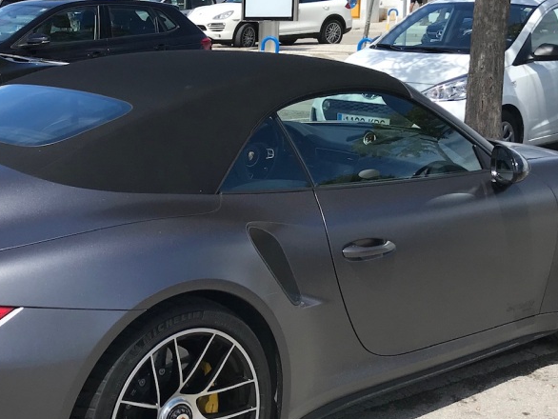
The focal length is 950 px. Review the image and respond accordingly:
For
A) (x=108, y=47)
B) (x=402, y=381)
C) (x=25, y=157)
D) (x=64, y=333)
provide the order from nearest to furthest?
(x=64, y=333) < (x=25, y=157) < (x=402, y=381) < (x=108, y=47)

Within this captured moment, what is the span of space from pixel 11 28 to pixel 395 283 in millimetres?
7913

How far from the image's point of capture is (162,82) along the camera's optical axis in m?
3.46

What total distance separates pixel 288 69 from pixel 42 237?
53.7 inches

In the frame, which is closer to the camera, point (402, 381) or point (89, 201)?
point (89, 201)

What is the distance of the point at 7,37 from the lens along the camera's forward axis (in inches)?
399

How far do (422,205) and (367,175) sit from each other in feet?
0.82

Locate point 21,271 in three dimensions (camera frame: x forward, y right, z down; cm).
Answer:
(255, -70, 17)

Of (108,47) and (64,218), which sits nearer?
(64,218)

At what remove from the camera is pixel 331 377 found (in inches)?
134

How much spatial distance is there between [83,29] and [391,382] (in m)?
8.24

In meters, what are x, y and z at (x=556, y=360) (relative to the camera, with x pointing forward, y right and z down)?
(4.78, 1.31, 0.72)

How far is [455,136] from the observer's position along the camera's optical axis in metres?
4.12

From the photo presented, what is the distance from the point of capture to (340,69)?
3792 mm

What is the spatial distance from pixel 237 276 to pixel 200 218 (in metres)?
0.22

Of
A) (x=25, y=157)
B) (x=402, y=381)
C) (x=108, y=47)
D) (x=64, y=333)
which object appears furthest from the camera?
(x=108, y=47)

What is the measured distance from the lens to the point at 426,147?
3978 millimetres

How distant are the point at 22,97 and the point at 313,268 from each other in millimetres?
1323

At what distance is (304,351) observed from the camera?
324cm

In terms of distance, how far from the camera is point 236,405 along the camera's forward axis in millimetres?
3095

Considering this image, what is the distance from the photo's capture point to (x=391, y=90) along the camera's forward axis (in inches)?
155

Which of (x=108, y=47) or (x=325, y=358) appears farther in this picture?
(x=108, y=47)

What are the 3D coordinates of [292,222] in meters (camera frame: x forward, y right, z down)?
(3.25, 0.04, 0.04)
